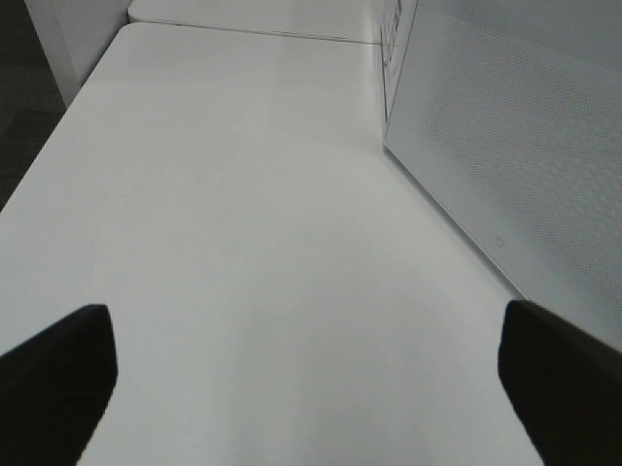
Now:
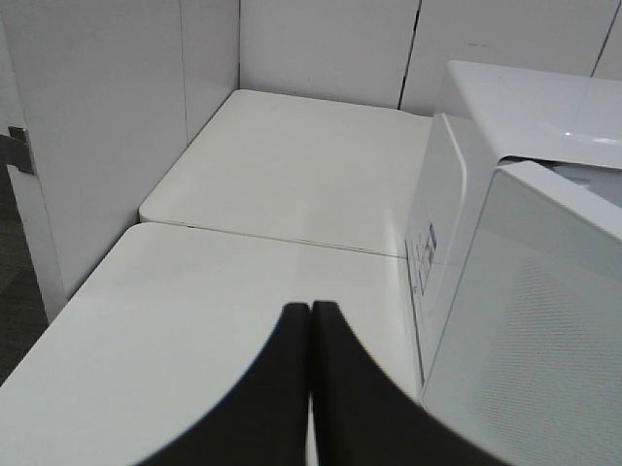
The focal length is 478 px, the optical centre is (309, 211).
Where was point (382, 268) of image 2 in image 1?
[359, 55]
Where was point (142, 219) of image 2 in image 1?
[131, 20]
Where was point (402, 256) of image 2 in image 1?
[377, 43]
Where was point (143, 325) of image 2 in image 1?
[151, 100]
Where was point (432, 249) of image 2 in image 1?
[399, 15]
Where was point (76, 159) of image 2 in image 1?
out of view
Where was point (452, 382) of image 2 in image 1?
[407, 116]
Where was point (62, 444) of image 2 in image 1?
[104, 175]
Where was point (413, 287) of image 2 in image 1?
[384, 63]
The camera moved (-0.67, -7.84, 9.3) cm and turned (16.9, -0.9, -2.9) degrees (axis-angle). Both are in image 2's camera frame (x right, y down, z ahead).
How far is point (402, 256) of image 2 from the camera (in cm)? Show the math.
In image 1: (377, 43)
Lens distortion: small
With the camera's turn undone = (377, 43) rotated by (-16.9, 0.9, 2.9) degrees = (385, 194)
Parallax in y = 194 − 256 = -62 px
Pixels from centre = 194 − 211 = -17 px
Depth = (focal length × move down − pixels from centre × move ahead) / parallax = (478 × (-7.84) − (-17) × 9.3) / (-62) = (-3747.52 − (-158.1)) / (-62) = -3589.42 / (-62) = 57.9 cm
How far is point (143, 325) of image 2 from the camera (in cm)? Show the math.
In image 1: (151, 100)
Lens distortion: small
With the camera's turn undone = (151, 100) rotated by (-16.9, 0.9, 2.9) degrees = (165, 236)
Parallax in y = 236 − 325 = -89 px
Pixels from centre = 236 − 211 = 25 px
Depth = (focal length × move down − pixels from centre × move ahead) / parallax = (478 × (-7.84) − 25 × 9.3) / (-89) = (-3747.52 − 232.5) / (-89) = -3980.02 / (-89) = 44.7 cm
